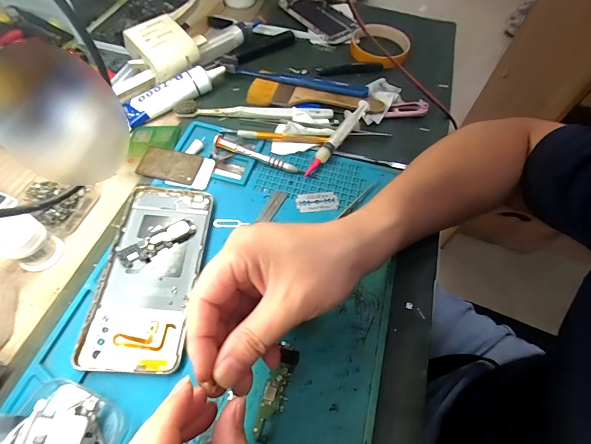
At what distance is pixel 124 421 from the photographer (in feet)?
0.73

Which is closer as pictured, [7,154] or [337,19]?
[7,154]

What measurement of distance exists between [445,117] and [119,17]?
18.92 inches

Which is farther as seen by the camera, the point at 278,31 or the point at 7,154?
the point at 278,31

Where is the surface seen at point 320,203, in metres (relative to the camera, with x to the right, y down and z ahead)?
(0.025, -0.018, 0.327)

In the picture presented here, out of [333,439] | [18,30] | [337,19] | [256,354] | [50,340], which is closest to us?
[256,354]

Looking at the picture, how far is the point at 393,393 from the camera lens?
9.51 inches

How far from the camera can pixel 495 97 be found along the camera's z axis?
44.35 inches

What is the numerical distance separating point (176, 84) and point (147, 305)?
0.26m

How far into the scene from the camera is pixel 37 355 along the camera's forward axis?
9.65 inches

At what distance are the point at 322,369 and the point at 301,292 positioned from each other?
95mm

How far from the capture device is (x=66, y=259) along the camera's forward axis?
0.29 metres

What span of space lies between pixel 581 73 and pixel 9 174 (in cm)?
150.8

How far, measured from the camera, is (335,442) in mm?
224

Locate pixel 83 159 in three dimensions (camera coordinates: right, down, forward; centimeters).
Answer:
(-21.9, -6.5, 33.9)

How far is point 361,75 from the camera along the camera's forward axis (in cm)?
43.9

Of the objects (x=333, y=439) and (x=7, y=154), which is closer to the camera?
(x=333, y=439)

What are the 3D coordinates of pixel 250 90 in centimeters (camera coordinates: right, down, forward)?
(-5.5, -16.0, 39.8)

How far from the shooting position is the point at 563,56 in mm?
998

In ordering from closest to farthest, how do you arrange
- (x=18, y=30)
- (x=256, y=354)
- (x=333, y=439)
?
(x=256, y=354) < (x=333, y=439) < (x=18, y=30)

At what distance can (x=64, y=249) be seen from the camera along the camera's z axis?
29.7 centimetres

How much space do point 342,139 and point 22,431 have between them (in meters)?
0.35

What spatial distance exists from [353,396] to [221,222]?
185 millimetres
